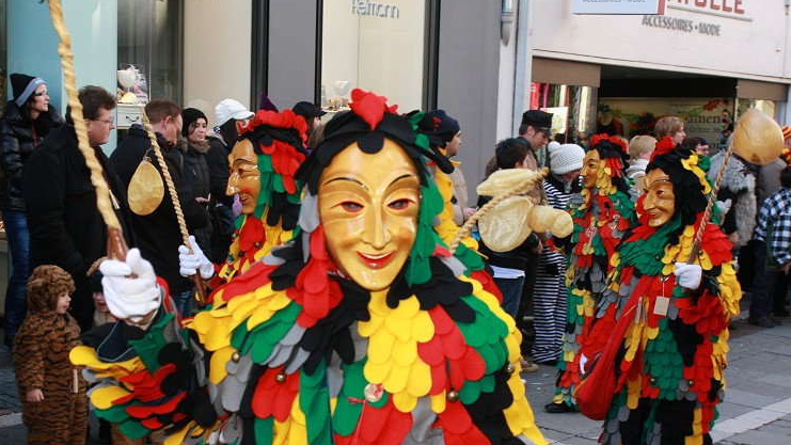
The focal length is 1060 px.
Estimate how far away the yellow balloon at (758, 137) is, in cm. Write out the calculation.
Endpoints: (758, 110), (758, 165)
Actual size ≈ 25.6 cm
Size in pixels = 165 - 110 = 55 px
Distance = focal length × actual size / size in pixels = 1060 × 25.6 / 55 = 493.4 cm
